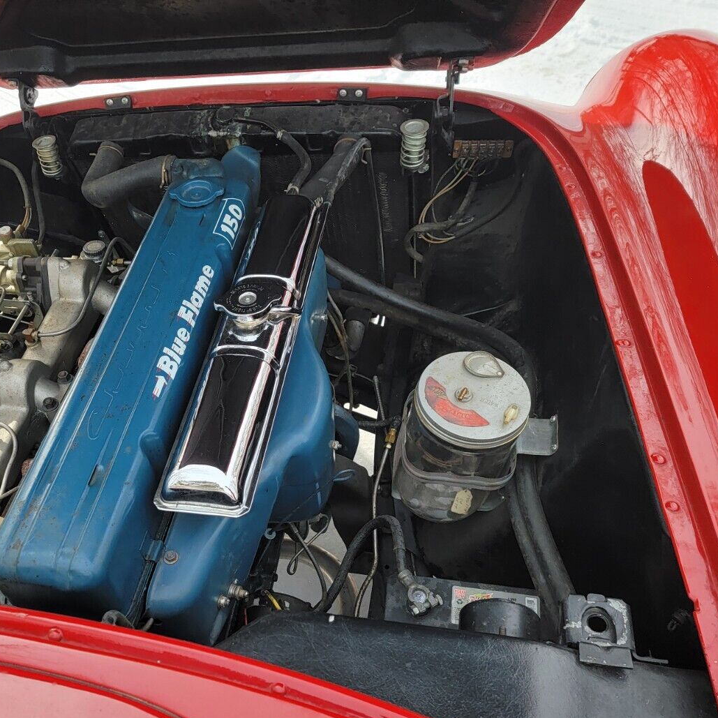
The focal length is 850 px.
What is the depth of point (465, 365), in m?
1.02
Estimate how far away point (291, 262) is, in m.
1.07
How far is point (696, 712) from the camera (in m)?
0.76
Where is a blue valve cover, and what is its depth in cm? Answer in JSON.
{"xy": [127, 407], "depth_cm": 95.6}
